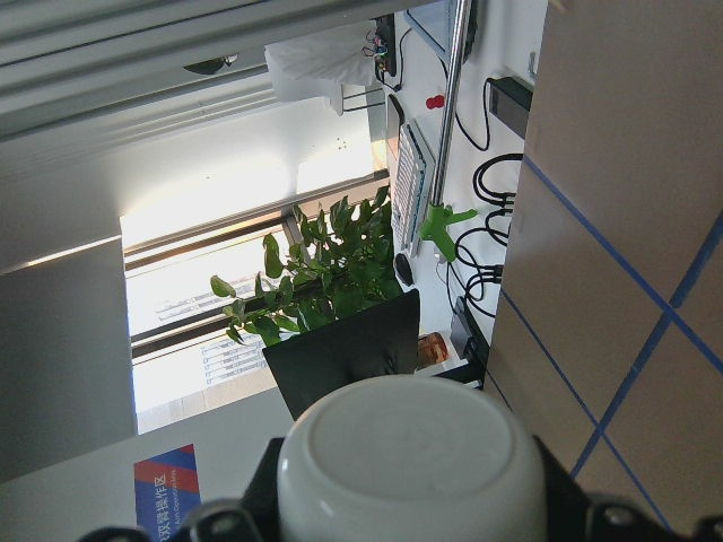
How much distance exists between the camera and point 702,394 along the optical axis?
1.462 feet

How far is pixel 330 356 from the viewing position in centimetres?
104.2

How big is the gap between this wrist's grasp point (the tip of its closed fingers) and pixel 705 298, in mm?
358

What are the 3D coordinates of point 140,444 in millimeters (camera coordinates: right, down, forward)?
(-1116, 867, 2625)

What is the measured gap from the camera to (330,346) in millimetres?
1014

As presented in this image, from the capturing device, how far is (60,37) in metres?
0.336

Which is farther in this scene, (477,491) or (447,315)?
(447,315)

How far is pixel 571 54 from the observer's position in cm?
46.5

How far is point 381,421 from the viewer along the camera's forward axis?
11.8cm

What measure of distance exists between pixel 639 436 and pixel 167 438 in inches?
99.68

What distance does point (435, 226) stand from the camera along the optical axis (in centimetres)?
93.0

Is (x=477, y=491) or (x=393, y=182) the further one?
(x=393, y=182)

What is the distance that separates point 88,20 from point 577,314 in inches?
21.15

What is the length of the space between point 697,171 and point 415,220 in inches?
35.88

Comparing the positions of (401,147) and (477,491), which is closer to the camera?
(477,491)

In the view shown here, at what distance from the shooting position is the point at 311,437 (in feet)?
0.375

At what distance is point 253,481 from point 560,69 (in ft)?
1.571

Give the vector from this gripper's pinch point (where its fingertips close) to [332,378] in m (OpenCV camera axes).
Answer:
(-0.078, 0.171, 0.953)

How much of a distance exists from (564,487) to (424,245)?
1238 millimetres

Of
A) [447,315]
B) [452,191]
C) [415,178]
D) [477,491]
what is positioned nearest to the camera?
[477,491]

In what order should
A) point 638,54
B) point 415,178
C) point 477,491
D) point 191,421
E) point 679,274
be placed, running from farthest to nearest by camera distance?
point 191,421
point 415,178
point 679,274
point 638,54
point 477,491

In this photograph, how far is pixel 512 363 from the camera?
0.833 metres

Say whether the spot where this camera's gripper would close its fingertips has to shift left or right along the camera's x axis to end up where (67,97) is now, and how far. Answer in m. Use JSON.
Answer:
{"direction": "left", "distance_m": 0.218}

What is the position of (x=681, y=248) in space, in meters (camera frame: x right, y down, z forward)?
(0.252, -0.018, 0.415)

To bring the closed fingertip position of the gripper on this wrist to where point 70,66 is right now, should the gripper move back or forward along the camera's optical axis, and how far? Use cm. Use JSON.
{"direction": "forward", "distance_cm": 18.8}

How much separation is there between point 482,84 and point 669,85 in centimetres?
44.1

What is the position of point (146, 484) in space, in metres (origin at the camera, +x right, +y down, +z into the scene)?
(-1.027, 1.011, 2.476)
